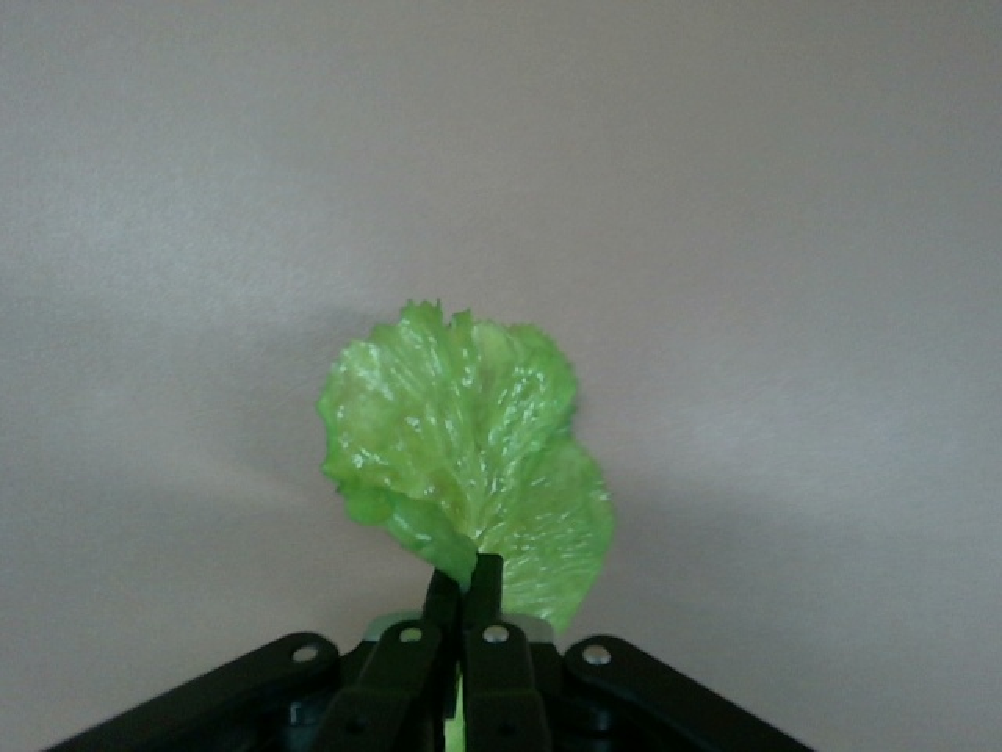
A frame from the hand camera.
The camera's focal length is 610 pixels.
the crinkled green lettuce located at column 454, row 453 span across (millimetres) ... 66
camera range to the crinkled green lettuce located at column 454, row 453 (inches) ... 6.0
